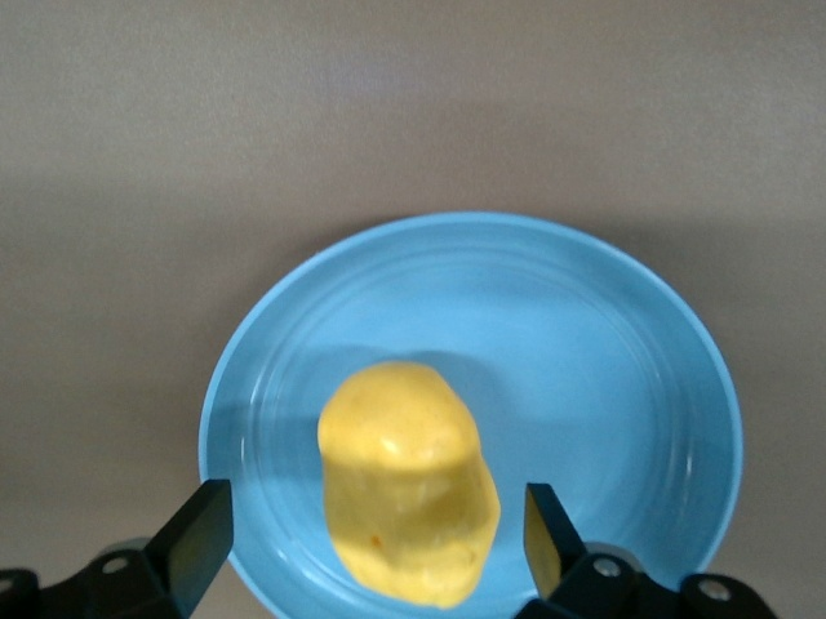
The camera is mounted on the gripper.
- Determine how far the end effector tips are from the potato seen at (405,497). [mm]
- 13 mm
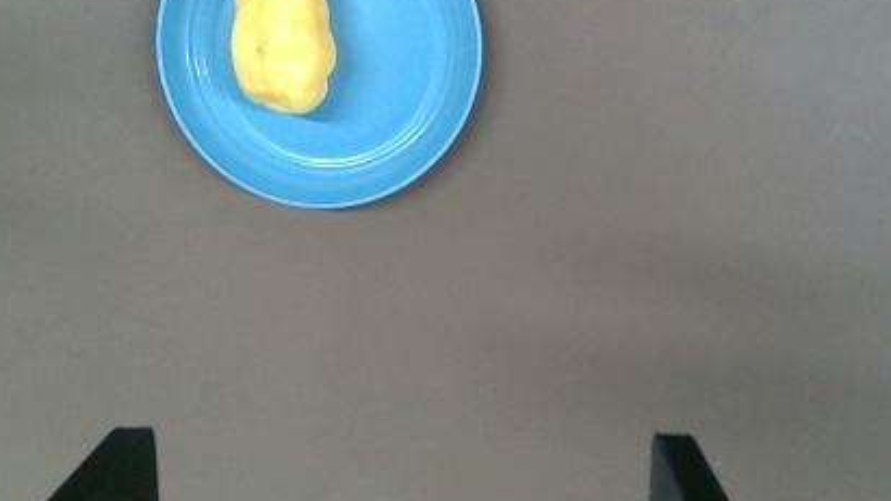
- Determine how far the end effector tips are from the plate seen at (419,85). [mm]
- 379 mm
